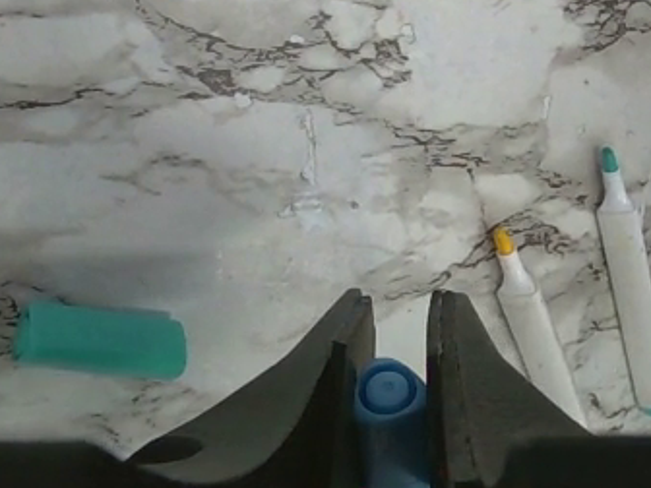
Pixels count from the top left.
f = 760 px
> Depth reading at pixel (28, 126)? No need to be exact.
144 millimeters
> So how far is pixel (57, 409) from pixel (365, 299)? No need to be exact.
69 millimeters
> How far into the scene is pixel (181, 186), counting from the camera? No need to be exact.
161 millimeters
> Quick one: depth of pixel (365, 299)? No need to be exact.
138 millimeters
> Pixel (557, 374) and pixel (28, 126): distance? No need to be exact.
158 millimeters
> Pixel (557, 374) is how far from the camera? No need to be exact.
223 millimeters
> what is distance of pixel (491, 274) to the camera
No need to be exact.
213 millimeters
